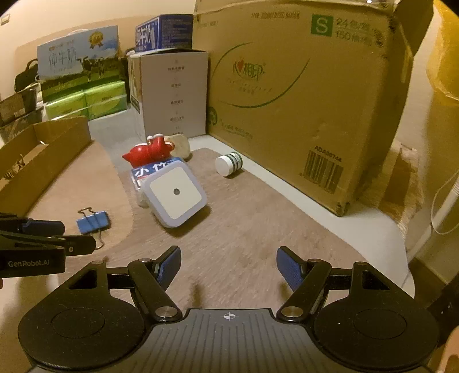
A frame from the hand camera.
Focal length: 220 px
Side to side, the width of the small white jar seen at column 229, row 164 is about 1.2 in.
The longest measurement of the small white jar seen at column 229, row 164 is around 1.7 in.
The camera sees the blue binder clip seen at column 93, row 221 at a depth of 8.6 in.
